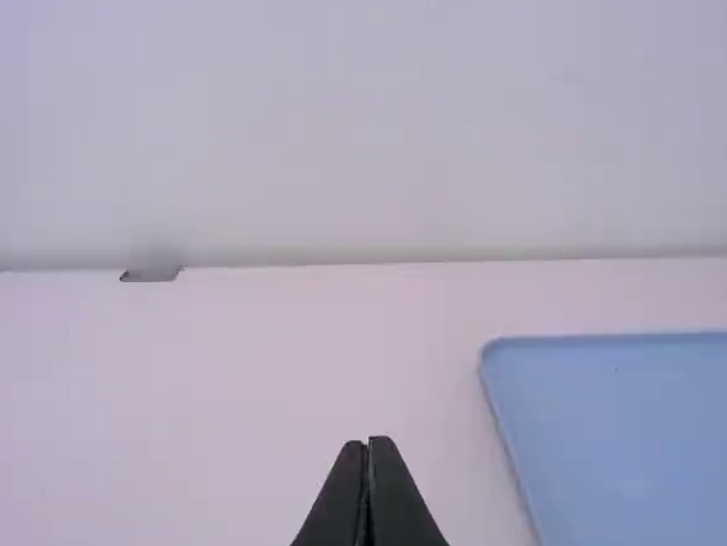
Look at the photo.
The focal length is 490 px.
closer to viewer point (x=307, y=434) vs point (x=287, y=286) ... Point (x=307, y=434).
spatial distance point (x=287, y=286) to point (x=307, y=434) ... 21.5 cm.
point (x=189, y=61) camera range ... 49.7 cm.
